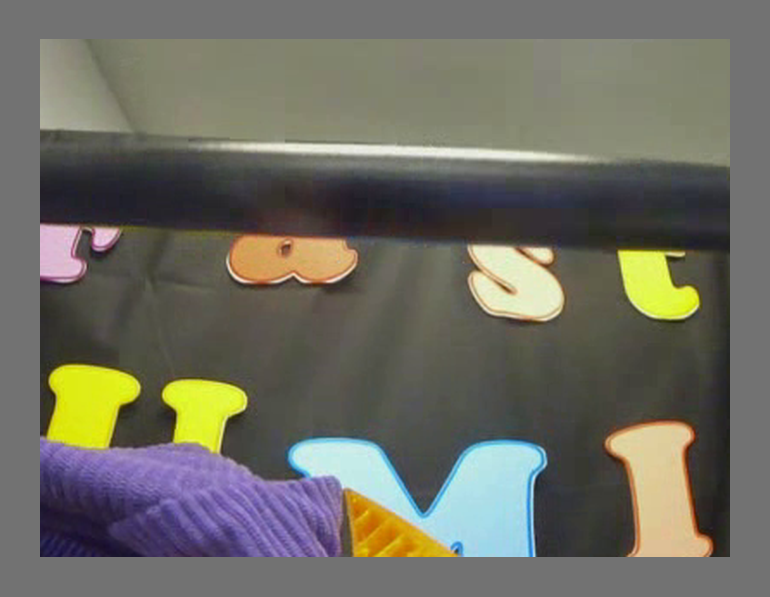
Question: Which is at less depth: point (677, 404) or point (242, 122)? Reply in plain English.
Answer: Point (677, 404) and point (242, 122) differ in depth, and the closer of them is point (677, 404).

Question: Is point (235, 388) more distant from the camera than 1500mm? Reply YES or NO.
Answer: NO

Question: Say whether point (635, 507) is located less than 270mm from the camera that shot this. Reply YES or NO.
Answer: NO

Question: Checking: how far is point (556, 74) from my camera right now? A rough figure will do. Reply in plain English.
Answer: In camera coordinates, point (556, 74) has a depth of 2144mm.

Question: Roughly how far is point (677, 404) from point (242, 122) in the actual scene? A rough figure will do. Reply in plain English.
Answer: Straight-line distance, point (677, 404) to point (242, 122): 2512mm.

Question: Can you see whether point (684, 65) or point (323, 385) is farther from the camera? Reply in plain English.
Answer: When point (684, 65) and point (323, 385) are compared by camera distance, the farther is point (684, 65).

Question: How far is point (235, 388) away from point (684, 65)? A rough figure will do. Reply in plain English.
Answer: From point (235, 388) to point (684, 65) it is 2322mm.

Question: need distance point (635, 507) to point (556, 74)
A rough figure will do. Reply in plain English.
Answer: Between point (635, 507) and point (556, 74), the distance is 2090mm.

